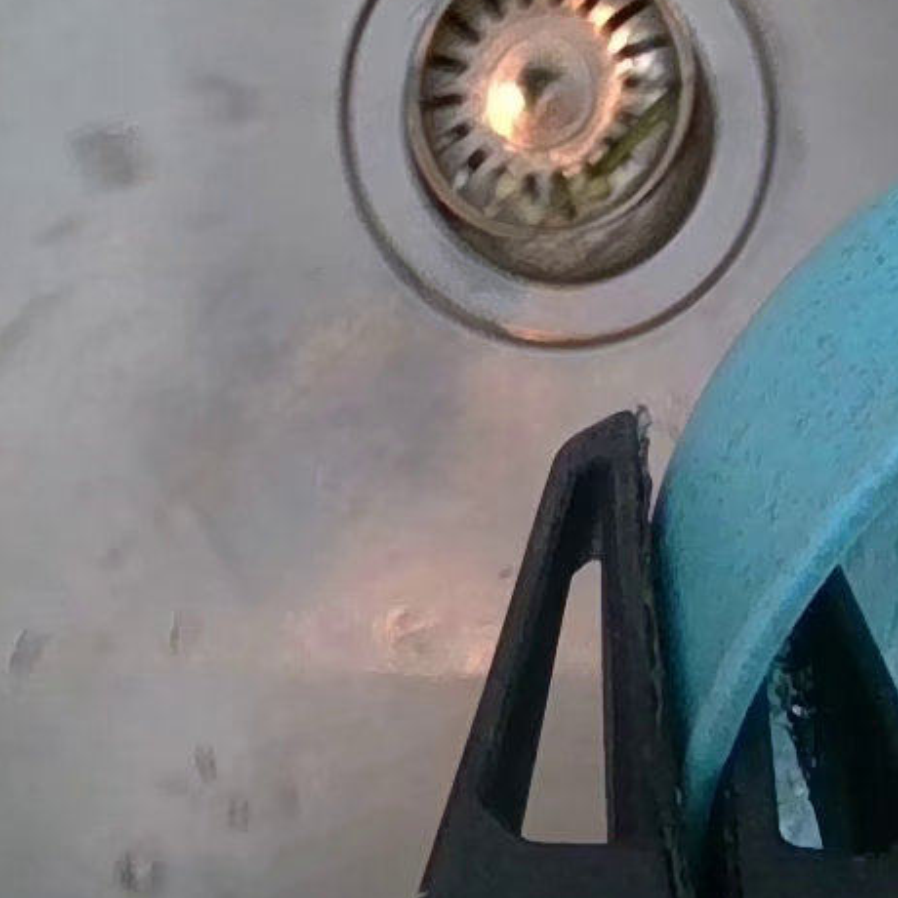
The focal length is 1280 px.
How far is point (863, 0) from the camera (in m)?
0.344
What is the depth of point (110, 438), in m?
0.313
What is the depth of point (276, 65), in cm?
31.1
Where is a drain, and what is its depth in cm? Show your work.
Pixel: (559, 98)
Edges: (342, 116), (770, 116)
Apparent size = 770 − 342 = 428 px
Actual size ≈ 11.4 cm
Depth = focal length × actual size / apparent size = 1280 × 11.4 / 428 = 34.1 cm
